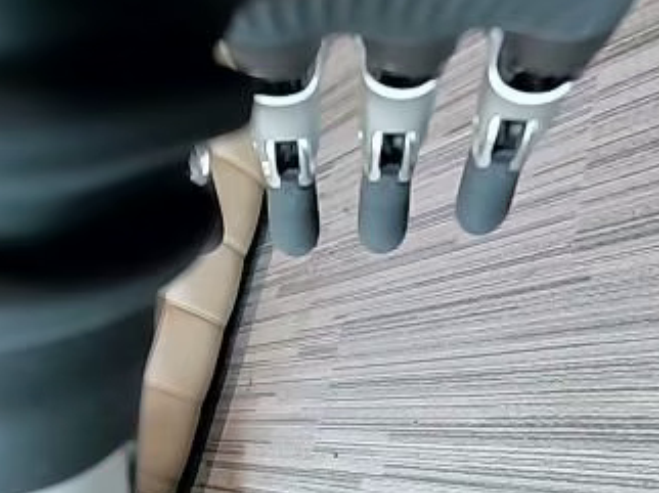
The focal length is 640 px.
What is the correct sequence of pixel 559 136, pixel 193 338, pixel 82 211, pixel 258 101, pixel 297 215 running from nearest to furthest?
pixel 82 211 < pixel 258 101 < pixel 297 215 < pixel 559 136 < pixel 193 338

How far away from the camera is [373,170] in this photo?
6.66 inches

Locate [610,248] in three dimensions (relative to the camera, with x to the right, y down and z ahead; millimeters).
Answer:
(345, 9, 860)

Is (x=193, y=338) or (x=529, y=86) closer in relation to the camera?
(x=529, y=86)

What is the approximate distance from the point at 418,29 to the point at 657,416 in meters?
0.749

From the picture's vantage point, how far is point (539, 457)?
31.04 inches

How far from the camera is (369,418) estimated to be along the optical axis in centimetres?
102.8

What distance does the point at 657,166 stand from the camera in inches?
34.17

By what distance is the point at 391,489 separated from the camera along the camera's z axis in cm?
92.5

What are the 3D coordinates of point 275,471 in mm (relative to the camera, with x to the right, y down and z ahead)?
(-95, 413, 1139)

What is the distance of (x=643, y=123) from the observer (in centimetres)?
91.6

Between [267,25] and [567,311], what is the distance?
85.6 centimetres

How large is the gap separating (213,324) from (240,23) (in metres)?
1.432

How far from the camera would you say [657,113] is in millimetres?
906

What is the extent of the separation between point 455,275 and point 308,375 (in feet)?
1.122

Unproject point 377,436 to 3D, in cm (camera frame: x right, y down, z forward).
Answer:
(7.9, 29.8, 99.4)

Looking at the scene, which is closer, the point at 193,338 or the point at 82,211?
the point at 82,211

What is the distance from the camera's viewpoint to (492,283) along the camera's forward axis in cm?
97.5

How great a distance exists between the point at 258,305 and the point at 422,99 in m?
1.327

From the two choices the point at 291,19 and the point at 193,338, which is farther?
the point at 193,338

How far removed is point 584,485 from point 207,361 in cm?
89.8

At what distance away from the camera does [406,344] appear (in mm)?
1045

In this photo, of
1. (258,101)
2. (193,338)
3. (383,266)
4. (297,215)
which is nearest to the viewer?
(258,101)
